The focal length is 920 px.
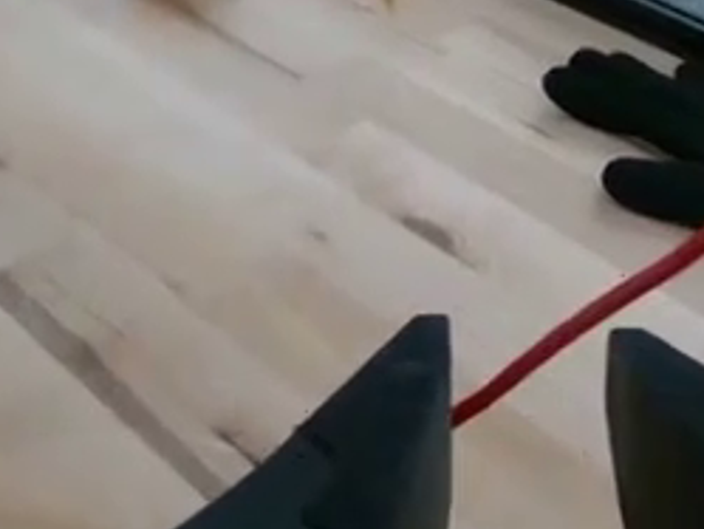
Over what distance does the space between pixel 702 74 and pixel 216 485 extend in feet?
1.07

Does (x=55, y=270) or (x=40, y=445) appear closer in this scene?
(x=40, y=445)

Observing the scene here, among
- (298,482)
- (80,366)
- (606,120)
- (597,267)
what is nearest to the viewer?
(298,482)

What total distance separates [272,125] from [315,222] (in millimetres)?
68

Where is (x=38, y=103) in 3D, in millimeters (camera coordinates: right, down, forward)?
(-133, -69, 402)

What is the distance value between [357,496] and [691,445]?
0.100 feet

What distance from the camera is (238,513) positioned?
0.211ft

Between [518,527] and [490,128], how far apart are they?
8.10 inches

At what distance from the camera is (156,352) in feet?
0.99

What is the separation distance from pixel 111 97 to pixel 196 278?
12.4 centimetres

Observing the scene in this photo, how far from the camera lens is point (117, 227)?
346mm

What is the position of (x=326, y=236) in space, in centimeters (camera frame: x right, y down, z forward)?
(-0.9, -1.1, 35.0)

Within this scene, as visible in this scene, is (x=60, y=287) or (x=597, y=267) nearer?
(x=60, y=287)

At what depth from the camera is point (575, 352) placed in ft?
1.03

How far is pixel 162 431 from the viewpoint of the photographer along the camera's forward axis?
0.917 ft

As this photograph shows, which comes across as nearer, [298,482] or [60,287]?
[298,482]

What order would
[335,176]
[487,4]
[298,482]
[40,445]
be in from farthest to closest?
[487,4]
[335,176]
[40,445]
[298,482]

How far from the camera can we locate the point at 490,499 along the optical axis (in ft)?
0.88

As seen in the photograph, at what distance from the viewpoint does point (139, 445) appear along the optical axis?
27.6 cm

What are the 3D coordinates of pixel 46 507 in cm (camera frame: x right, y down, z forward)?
(-8.1, 6.4, 25.9)

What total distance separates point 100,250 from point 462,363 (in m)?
0.14

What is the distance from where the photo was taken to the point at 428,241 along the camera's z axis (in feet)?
1.15

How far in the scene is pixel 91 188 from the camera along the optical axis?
1.188 feet
